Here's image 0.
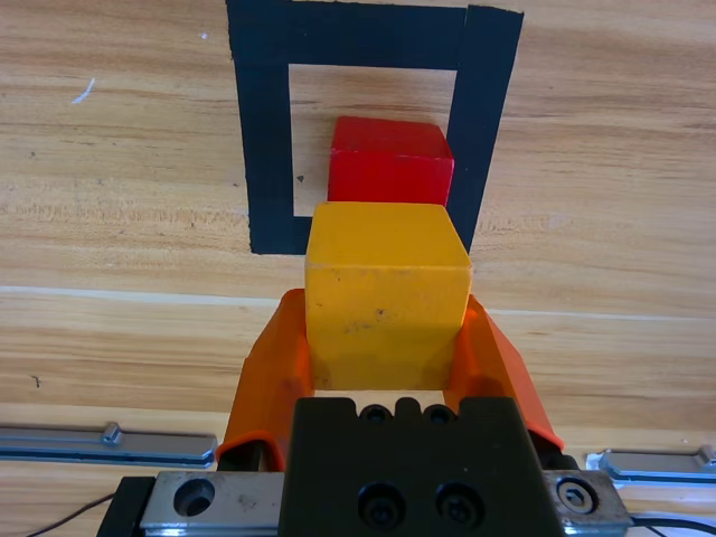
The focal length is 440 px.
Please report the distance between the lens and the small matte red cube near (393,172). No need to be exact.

14 cm

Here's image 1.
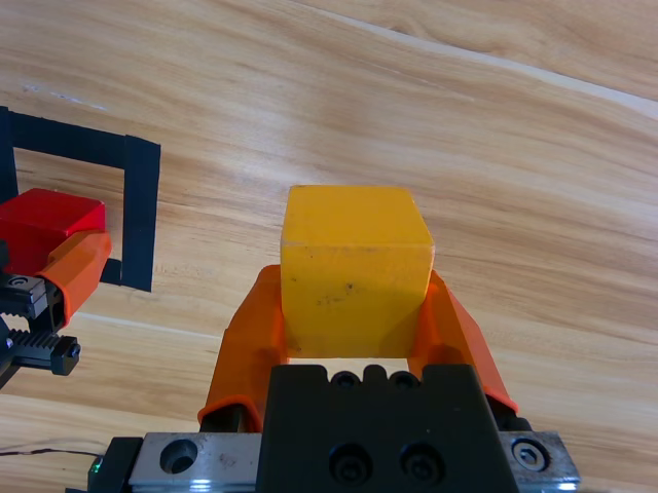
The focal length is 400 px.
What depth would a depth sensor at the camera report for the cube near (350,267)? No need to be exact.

11 cm

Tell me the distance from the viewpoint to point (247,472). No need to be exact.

7 cm

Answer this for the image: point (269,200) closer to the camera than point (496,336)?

yes

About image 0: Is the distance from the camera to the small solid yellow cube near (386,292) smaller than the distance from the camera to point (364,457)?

no

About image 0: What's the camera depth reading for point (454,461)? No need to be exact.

7 cm

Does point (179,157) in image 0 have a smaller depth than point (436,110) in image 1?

yes

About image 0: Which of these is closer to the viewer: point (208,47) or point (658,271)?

point (208,47)

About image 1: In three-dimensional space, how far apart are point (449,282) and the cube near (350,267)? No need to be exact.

19 cm

